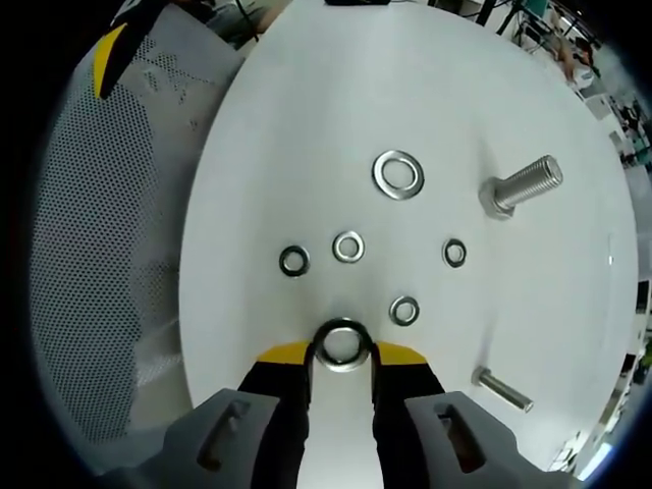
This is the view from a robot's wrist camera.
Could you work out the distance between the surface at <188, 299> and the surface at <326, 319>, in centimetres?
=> 10.2 centimetres
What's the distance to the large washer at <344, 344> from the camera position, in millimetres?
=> 123 millimetres
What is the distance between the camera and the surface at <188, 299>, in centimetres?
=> 13.0 centimetres
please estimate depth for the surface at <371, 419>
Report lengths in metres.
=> 0.116 metres
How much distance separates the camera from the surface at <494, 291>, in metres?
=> 0.122 metres
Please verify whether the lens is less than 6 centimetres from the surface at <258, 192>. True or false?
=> false
